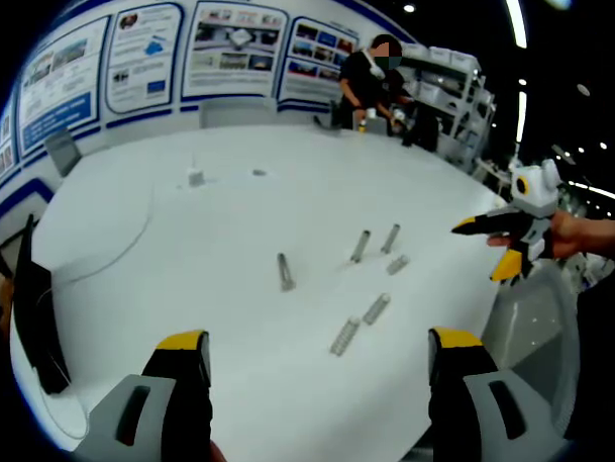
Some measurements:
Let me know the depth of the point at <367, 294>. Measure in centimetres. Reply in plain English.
The camera is separated from the point at <367, 294> by 28.7 centimetres.
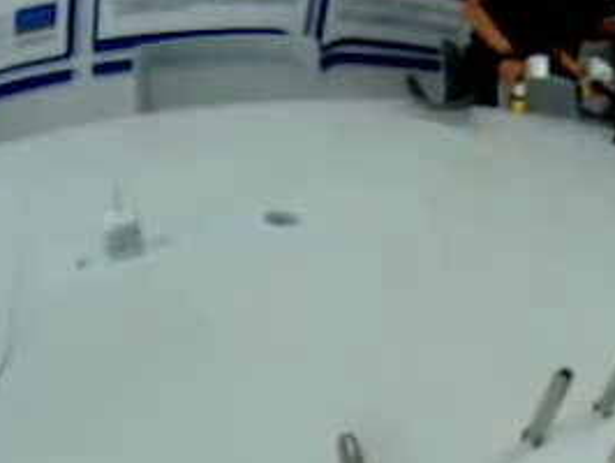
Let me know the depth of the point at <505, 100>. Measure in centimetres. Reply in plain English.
The camera is separated from the point at <505, 100> by 144.4 centimetres.
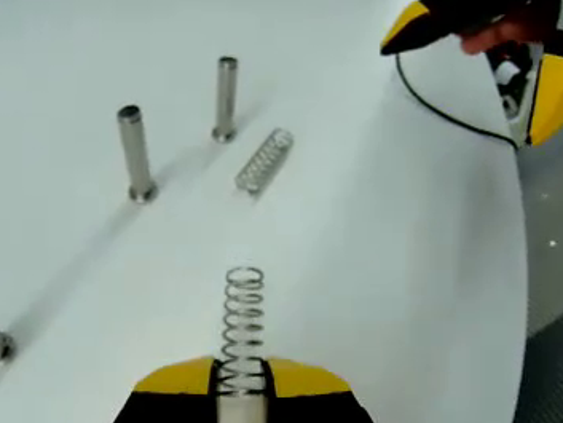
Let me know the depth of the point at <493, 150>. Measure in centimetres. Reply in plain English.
The camera is separated from the point at <493, 150> by 28.6 centimetres.
